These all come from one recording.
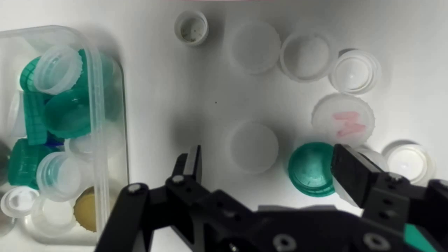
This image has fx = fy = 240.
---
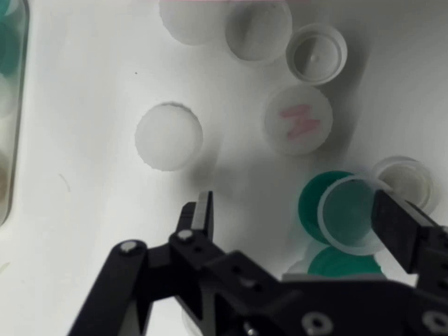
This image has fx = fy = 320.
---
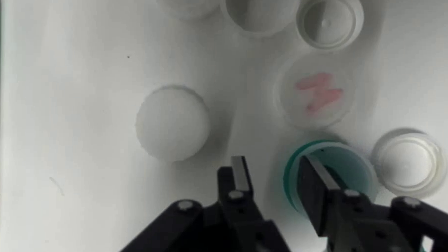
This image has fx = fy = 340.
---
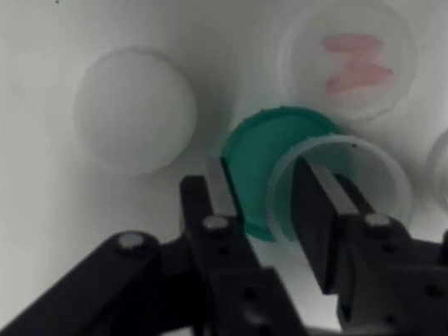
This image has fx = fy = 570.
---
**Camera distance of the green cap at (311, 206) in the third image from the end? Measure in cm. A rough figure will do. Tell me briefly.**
Looks like 18 cm.

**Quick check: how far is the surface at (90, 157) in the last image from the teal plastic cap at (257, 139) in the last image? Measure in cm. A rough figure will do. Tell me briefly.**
Around 6 cm.

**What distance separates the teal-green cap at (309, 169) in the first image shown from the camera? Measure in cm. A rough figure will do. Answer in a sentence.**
Its depth is about 18 cm.

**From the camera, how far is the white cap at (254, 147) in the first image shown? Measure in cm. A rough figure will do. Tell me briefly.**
About 18 cm.

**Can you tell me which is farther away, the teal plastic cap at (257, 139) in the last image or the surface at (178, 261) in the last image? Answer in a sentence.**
It's the teal plastic cap at (257, 139) in the last image.

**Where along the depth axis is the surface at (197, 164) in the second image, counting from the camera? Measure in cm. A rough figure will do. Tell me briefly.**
19 cm.

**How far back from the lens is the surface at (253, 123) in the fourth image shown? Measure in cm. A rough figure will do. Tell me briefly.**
18 cm, roughly.

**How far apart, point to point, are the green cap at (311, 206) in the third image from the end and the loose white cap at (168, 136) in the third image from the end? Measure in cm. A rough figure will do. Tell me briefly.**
Somewhere around 9 cm.

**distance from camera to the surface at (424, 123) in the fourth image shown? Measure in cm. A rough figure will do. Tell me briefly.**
Somewhere near 19 cm.

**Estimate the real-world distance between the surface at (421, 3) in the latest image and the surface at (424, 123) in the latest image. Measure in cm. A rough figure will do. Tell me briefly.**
Looks like 4 cm.

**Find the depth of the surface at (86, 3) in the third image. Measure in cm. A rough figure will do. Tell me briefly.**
Somewhere near 19 cm.

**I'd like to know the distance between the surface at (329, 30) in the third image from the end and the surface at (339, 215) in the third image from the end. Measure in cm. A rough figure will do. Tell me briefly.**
10 cm or so.

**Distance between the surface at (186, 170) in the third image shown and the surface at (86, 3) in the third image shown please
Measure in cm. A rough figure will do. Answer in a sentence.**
I'd say 11 cm.

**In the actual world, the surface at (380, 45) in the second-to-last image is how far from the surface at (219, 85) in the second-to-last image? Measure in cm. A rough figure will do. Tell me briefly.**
approx 9 cm

